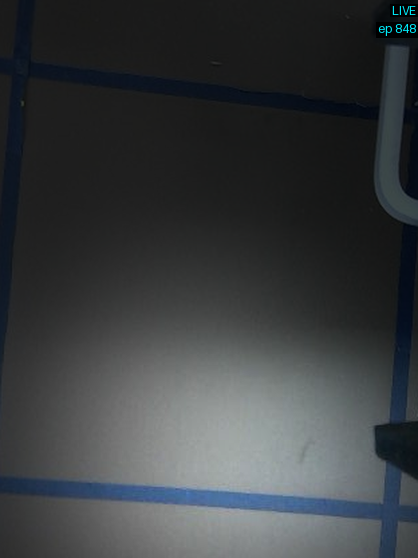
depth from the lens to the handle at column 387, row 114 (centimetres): 25.5
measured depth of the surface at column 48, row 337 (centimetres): 37.2
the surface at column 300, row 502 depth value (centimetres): 36.5
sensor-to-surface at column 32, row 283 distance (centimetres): 37.3
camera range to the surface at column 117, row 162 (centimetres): 37.5
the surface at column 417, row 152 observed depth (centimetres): 37.0
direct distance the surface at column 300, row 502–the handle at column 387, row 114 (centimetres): 22.9
